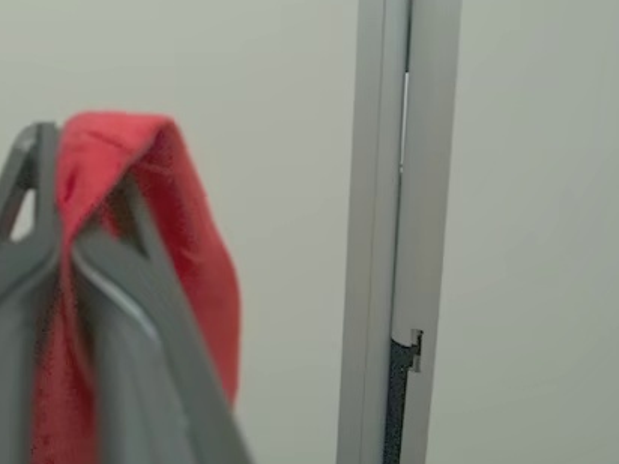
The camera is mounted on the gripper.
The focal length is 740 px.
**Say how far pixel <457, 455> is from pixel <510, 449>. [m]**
Approximately 0.037 meters.

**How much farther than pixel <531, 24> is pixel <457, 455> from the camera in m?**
Approximately 0.090 meters.

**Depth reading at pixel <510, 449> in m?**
Approximately 0.636 meters.

